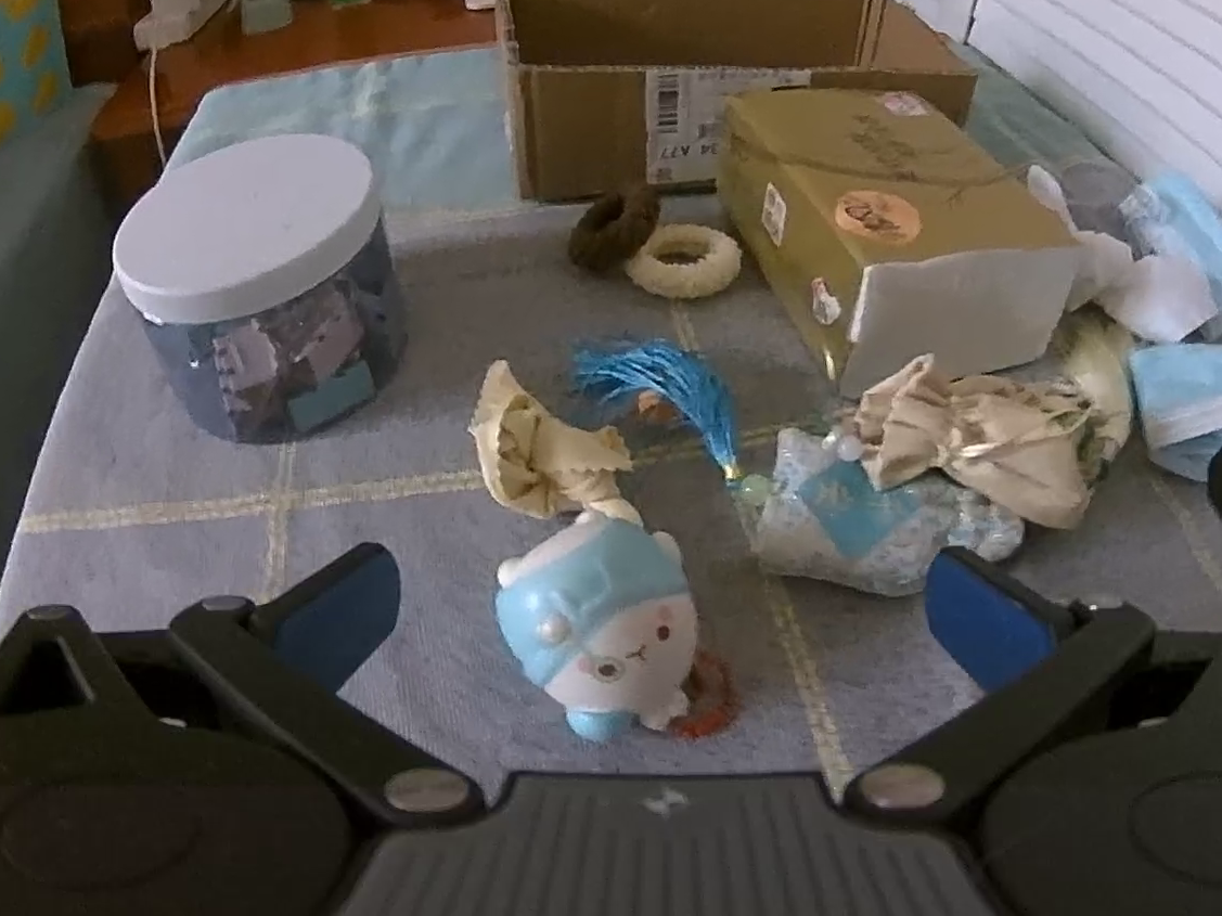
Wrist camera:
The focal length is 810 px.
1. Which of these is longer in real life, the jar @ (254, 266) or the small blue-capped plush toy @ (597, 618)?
jar
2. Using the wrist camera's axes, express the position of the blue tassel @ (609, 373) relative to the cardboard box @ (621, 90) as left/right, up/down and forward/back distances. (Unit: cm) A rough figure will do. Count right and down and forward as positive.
[0, 12, -6]
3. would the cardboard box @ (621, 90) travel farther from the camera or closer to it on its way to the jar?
closer
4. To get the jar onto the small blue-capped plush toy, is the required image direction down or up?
down
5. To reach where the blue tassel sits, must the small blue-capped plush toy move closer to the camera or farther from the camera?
farther
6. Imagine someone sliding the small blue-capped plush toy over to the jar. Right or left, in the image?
left
